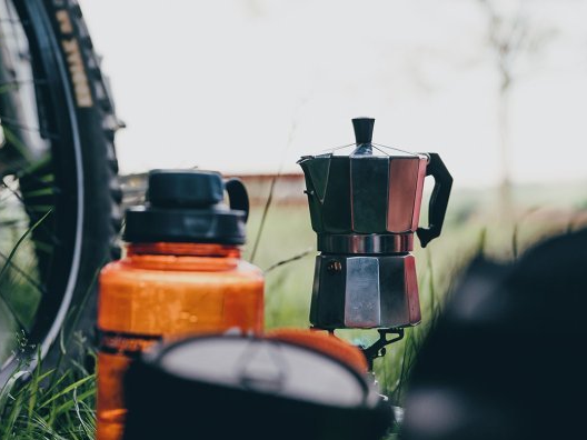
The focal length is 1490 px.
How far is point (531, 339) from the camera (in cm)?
76.6
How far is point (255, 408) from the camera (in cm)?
76.9
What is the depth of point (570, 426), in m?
0.756
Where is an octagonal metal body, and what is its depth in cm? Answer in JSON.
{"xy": [365, 191], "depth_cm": 117.6}
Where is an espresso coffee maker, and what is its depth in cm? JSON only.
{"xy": [369, 233], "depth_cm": 116.8}
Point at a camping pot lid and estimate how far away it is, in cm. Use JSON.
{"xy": [268, 369], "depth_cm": 78.6}
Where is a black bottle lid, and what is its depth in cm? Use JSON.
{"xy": [189, 209], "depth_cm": 86.0}
